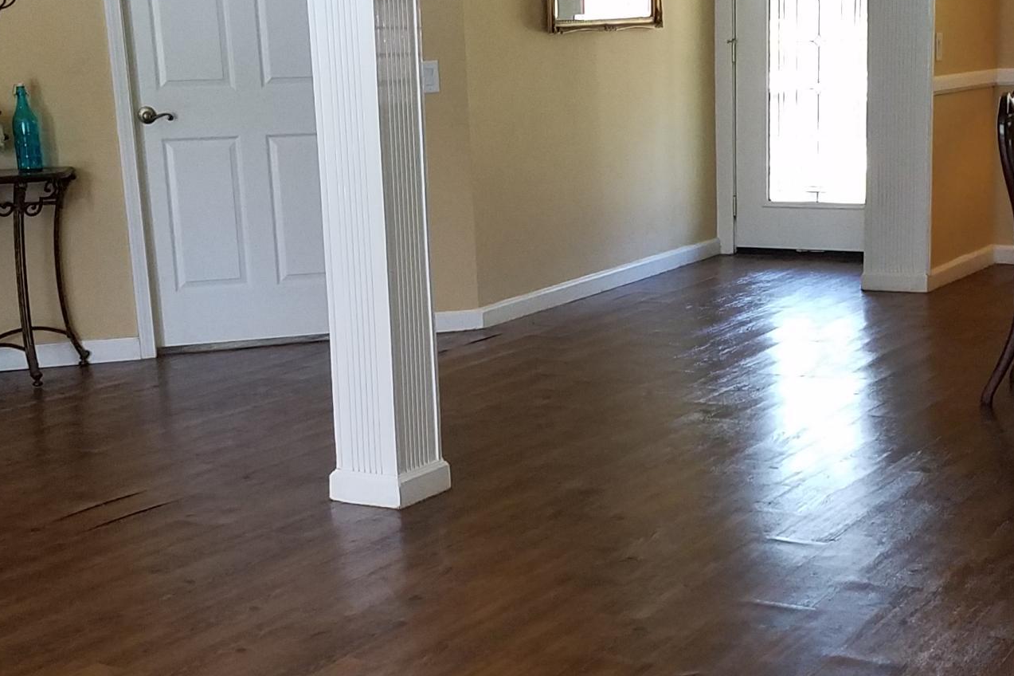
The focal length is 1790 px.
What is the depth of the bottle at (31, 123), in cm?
653.5
